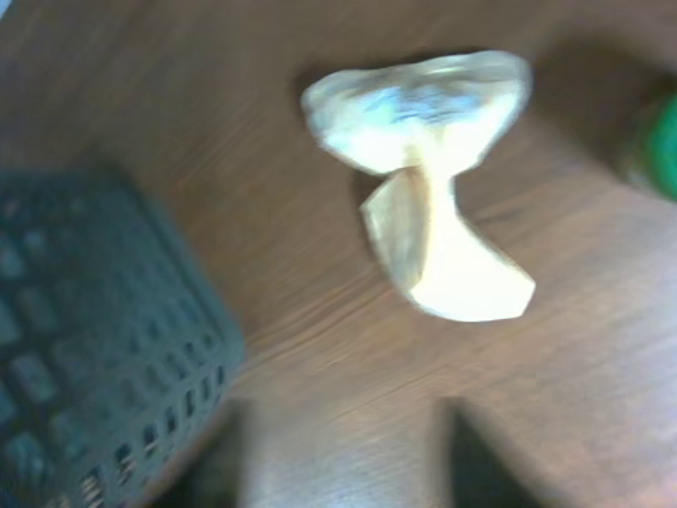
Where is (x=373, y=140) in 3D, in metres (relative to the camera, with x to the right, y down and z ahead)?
(0.022, -0.070, 0.282)

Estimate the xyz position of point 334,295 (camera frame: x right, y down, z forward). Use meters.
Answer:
(-0.002, 0.034, 0.381)

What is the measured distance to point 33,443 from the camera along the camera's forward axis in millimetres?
220

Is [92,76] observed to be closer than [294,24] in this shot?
No

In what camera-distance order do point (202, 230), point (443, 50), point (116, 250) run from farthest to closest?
point (202, 230) > point (116, 250) > point (443, 50)

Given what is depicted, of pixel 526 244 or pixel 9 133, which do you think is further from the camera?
pixel 9 133

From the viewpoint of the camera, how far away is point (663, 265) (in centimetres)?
29.3

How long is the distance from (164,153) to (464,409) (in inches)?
13.29

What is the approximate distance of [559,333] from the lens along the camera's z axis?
32.5 cm

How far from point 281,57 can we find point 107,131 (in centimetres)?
18.9

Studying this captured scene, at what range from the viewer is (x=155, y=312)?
13.54 inches

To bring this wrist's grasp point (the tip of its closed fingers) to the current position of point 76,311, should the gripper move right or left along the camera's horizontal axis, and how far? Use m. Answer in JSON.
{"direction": "left", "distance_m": 0.163}

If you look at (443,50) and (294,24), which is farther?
(294,24)

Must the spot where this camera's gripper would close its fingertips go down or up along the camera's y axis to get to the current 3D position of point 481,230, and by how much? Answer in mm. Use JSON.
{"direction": "up", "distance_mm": 51}

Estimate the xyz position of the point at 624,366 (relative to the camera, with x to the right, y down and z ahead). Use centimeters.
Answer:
(20.1, 7.9, 31.4)

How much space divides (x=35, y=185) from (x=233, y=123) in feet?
0.492

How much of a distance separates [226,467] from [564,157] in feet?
0.999

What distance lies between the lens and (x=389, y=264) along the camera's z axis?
322mm

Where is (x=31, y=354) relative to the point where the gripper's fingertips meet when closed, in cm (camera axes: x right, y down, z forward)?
(-16.4, 1.9, 14.8)

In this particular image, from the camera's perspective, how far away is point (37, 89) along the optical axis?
44.8 cm

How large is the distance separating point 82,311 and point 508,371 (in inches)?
11.75

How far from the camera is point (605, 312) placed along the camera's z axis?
31.1 cm

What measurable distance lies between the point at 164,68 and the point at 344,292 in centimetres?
24.7

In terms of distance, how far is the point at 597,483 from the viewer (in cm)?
33.7

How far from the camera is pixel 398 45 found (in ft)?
1.065

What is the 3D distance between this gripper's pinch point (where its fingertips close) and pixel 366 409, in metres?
0.315

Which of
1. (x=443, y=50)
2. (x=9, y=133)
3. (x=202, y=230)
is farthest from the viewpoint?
(x=9, y=133)
